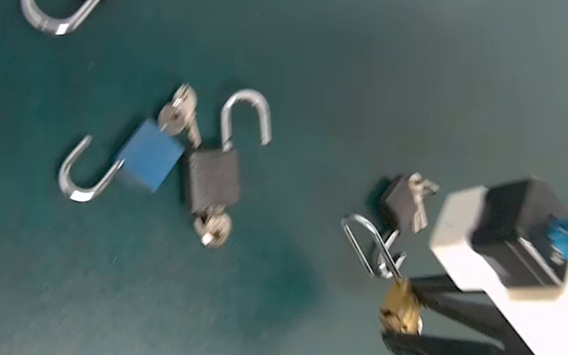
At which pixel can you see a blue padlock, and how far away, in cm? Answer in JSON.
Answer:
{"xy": [150, 164], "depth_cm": 24.3}

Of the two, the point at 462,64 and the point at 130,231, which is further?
the point at 462,64

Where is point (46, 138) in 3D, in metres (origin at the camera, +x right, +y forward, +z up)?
(-0.104, 0.223, 0.017)

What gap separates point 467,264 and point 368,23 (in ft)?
0.725

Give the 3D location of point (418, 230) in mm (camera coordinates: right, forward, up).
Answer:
(110, 394, -38)

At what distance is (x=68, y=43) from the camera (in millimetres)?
230

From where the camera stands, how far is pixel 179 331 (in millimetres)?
262

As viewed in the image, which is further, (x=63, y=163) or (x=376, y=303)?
(x=376, y=303)

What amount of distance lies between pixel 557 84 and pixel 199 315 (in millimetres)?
550

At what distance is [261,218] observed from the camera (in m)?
0.297

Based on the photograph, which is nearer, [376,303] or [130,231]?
[130,231]

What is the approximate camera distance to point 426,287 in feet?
0.967

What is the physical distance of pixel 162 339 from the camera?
256 mm

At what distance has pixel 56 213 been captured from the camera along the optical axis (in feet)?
0.742

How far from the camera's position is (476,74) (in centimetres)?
47.0

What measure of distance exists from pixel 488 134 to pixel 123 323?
1.256 ft

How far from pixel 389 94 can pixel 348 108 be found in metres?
0.051

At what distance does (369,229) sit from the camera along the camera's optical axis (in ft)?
1.174
